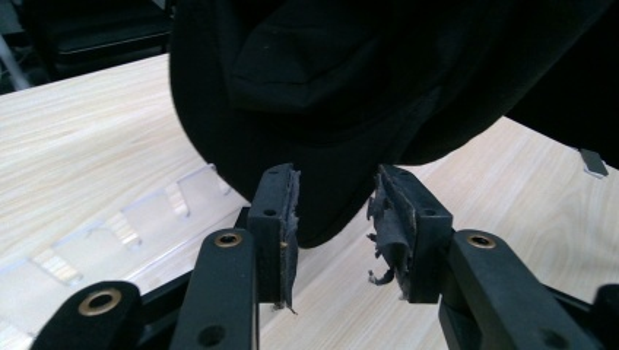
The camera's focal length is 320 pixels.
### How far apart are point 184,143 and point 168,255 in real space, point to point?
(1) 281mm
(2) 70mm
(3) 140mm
3

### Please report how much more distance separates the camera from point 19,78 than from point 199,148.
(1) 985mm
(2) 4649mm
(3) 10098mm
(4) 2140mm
1

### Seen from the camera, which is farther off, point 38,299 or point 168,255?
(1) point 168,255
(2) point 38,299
1

